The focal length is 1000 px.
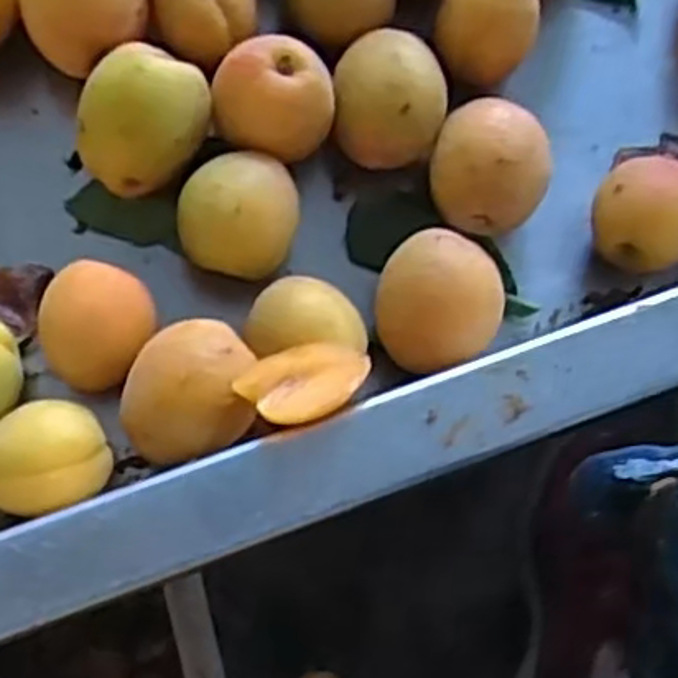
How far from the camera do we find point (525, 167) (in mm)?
321

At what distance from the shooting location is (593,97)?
1.213ft

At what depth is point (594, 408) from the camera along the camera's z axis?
284 millimetres

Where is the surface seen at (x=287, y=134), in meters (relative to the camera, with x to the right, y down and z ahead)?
(-0.016, -0.060, 0.316)

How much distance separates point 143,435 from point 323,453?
5.5 centimetres

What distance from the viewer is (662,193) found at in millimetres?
324

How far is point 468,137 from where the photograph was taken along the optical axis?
1.057 feet

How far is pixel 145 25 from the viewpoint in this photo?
32.6 cm

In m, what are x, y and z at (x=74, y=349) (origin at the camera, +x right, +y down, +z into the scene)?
(-0.078, 0.004, 0.296)

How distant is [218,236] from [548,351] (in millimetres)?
102

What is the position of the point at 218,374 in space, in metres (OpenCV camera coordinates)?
(-0.035, 0.011, 0.285)

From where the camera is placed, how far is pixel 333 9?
33.0 cm

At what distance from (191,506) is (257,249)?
0.279 ft

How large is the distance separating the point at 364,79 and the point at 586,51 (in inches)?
3.77

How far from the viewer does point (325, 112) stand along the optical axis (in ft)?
1.04

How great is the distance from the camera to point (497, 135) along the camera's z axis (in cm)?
32.0

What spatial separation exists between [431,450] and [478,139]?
0.10 metres

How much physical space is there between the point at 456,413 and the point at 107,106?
0.14 meters
